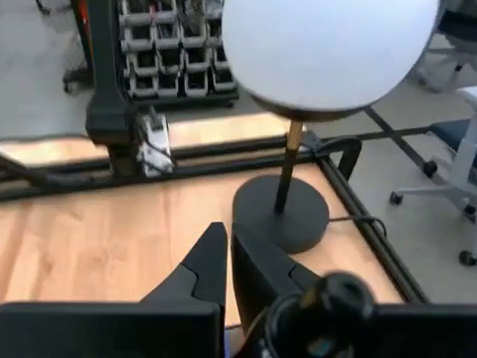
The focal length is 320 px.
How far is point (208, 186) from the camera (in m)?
0.59
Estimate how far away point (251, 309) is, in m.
0.08
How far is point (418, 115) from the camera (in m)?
2.19
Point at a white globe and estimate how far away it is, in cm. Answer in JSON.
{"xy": [324, 54], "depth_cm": 27.1}
